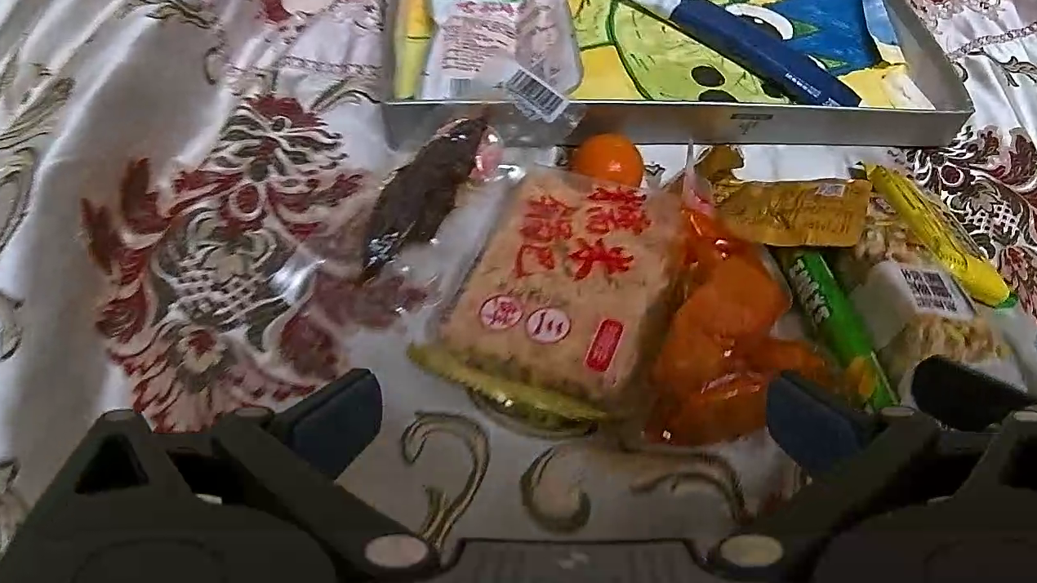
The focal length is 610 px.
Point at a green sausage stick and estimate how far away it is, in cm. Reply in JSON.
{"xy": [831, 316], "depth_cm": 21.9}
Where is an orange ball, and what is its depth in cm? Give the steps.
Location: (609, 157)
Opposite edges: (574, 150), (643, 164)
Apparent size = sqrt((643 - 574)^2 + (164 - 150)^2) = 70 px
Actual size: about 3.3 cm
Distance = focal length * actual size / apparent size = 610 * 3.3 / 70 = 28.8 cm
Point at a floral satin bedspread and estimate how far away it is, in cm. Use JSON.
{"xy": [137, 135], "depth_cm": 22.0}
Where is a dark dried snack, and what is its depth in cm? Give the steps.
Location: (418, 194)
Opposite edges: (391, 176), (446, 215)
Apparent size = sqrt((446 - 391)^2 + (215 - 176)^2) = 67 px
Actual size: about 2.8 cm
Distance = focal length * actual size / apparent size = 610 * 2.8 / 67 = 25.5 cm
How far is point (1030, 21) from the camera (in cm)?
37.5
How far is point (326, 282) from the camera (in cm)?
22.0
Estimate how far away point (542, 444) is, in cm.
18.2
